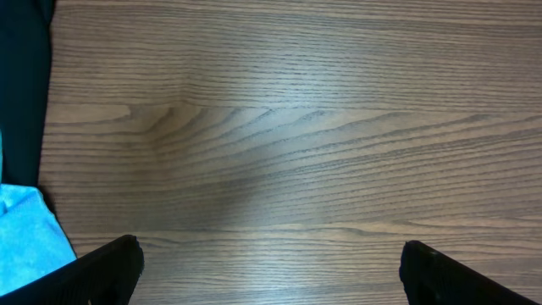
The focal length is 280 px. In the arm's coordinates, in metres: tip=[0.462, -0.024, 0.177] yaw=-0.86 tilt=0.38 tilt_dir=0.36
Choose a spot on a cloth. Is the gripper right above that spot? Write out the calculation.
Cloth: pixel (36, 251)
Going straight down, the gripper lands at: (246, 168)
Error right in the image ~ -0.194 m
Error up in the image ~ -0.075 m
Image right, in the arm's axes = (cos(yaw), sin(yaw)) = (cos(-0.86), sin(-0.86)) = (0.652, -0.758)
Image up, in the arm's axes = (-sin(yaw), cos(yaw)) = (0.758, 0.652)
Move = error right * image right + error up * image up = -0.194 * (0.652, -0.758) + (-0.075) * (0.758, 0.652) = (-0.183, 0.098) m
Goal = tip + move = (0.462, -0.024) + (-0.183, 0.098) = (0.279, 0.074) m
Length of the move = sqrt((-0.183)**2 + 0.098**2) = 0.208 m
Lined up (within 0.02 m)? 0.208 >= 0.02, so no
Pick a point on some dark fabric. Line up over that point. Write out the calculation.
Dark fabric: pixel (25, 13)
Going straight down, the gripper lands at: (246, 168)
Error right in the image ~ -0.178 m
Error up in the image ~ 0.130 m
Image right, in the arm's axes = (cos(yaw), sin(yaw)) = (cos(-0.86), sin(-0.86)) = (0.652, -0.758)
Image up, in the arm's axes = (-sin(yaw), cos(yaw)) = (0.758, 0.652)
Move = error right * image right + error up * image up = -0.178 * (0.652, -0.758) + 0.130 * (0.758, 0.652) = (-0.018, 0.220) m
Goal = tip + move = (0.462, -0.024) + (-0.018, 0.220) = (0.444, 0.196) m
Length of the move = sqrt((-0.018)**2 + 0.220**2) = 0.221 m
Lined up already (within 0.02 m)? 0.221 >= 0.02, so no
